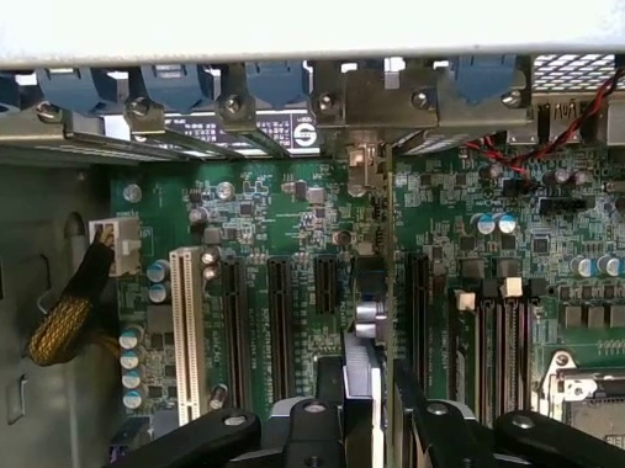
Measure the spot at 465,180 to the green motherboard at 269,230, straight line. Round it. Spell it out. Nine centimetres
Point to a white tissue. White tissue not found
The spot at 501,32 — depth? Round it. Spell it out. Six centimetres
